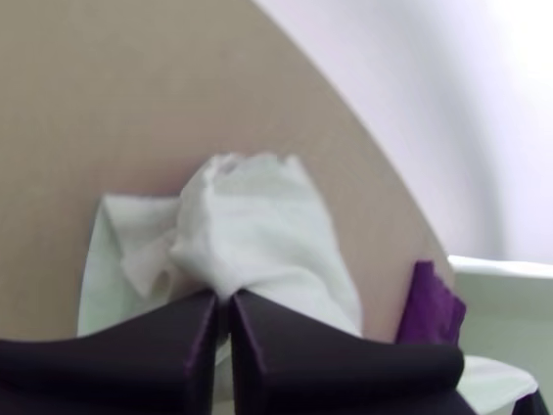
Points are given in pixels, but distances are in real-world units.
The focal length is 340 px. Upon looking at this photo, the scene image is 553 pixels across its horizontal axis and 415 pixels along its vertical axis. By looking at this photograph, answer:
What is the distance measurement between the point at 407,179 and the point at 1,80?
65.7cm

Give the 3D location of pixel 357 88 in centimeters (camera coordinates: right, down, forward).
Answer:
(12.1, -16.9, 45.8)

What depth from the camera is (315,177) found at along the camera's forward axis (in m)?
0.347

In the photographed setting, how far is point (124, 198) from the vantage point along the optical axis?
0.197m

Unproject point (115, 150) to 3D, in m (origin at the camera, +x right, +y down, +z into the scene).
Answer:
(-0.103, -0.037, 0.197)

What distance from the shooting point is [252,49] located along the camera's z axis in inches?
11.33

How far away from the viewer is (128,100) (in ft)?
0.667

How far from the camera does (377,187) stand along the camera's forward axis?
1.481 feet

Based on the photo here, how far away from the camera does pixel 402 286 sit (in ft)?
1.730

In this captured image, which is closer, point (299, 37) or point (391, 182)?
point (299, 37)

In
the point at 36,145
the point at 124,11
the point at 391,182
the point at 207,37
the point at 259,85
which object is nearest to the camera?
the point at 36,145

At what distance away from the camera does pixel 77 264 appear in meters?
0.177

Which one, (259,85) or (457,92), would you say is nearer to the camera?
(259,85)

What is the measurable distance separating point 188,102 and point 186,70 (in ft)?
0.085

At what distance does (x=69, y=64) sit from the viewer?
6.76 inches

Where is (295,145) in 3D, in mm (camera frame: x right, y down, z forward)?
(19, -60, 326)

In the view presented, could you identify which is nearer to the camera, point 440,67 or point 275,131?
point 275,131

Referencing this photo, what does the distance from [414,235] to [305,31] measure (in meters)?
0.380

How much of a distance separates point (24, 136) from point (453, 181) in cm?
68.0

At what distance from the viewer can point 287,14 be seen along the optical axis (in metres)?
0.354

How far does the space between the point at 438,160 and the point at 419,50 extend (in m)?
0.255

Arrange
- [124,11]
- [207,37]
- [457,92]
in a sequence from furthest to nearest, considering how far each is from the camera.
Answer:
1. [457,92]
2. [207,37]
3. [124,11]

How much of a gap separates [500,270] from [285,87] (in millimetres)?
1028
